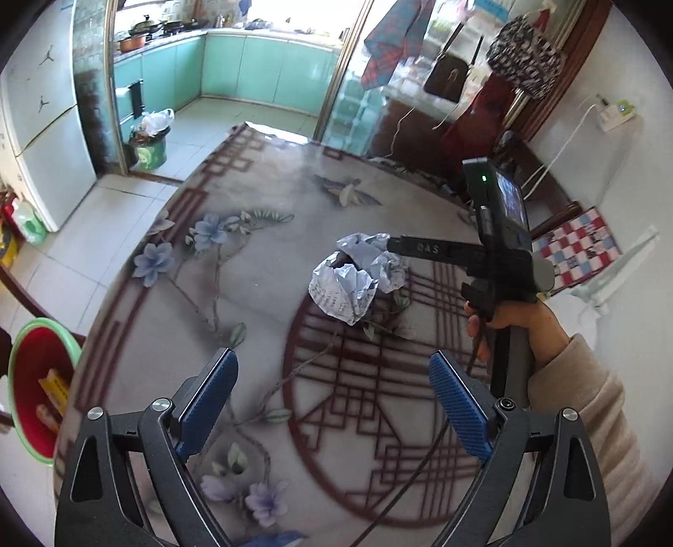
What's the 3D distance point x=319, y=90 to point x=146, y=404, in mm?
2493 mm.

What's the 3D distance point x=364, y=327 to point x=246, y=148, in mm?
383 mm.

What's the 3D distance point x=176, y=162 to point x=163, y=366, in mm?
1646 mm.

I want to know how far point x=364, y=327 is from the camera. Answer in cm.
31 cm.

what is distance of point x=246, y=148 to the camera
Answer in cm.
43 cm.

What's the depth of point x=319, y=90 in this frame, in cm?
190 cm.

